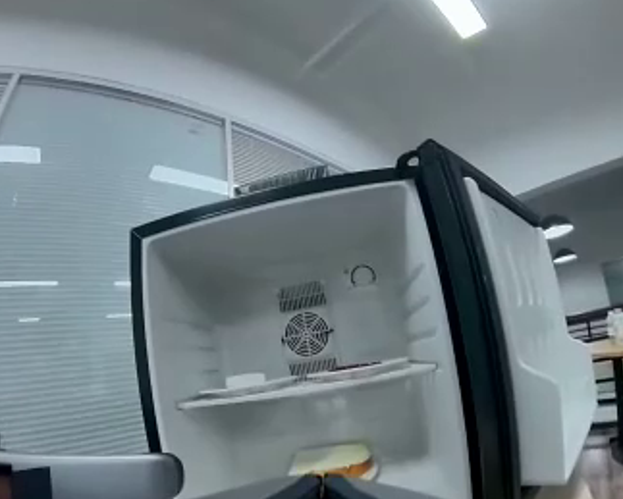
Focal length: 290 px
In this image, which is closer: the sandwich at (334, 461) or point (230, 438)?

The sandwich at (334, 461)

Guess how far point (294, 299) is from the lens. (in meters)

About 0.554 m

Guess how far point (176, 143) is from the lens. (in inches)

About 57.4 in

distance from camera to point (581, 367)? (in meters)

About 0.381 m

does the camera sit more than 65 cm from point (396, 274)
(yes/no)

No

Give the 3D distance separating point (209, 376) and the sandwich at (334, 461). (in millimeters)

About 259 mm

